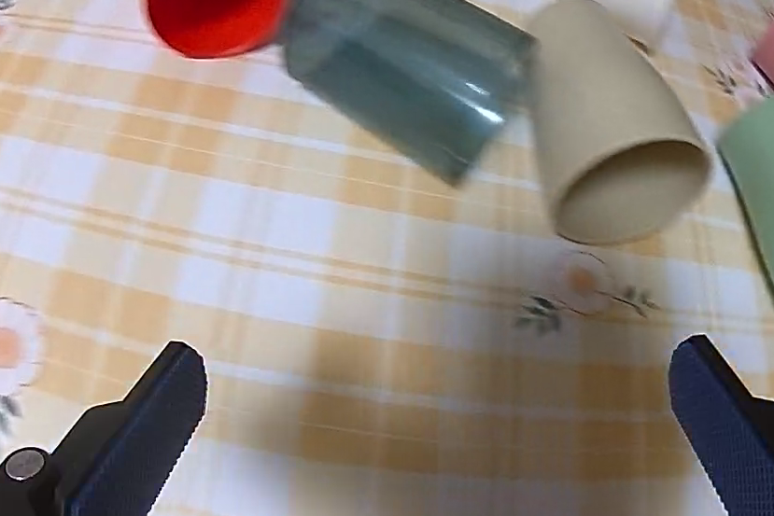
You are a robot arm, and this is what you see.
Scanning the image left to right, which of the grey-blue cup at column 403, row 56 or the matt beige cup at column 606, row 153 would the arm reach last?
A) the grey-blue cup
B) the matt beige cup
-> B) the matt beige cup
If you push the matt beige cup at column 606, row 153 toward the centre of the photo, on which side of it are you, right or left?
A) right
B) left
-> A) right
